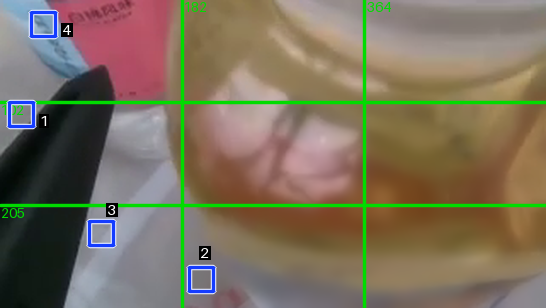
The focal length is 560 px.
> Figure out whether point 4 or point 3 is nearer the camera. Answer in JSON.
{"estimate": "point 4"}
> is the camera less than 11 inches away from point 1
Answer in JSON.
{"estimate": true}
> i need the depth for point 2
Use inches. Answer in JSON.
{"estimate_in": 8}
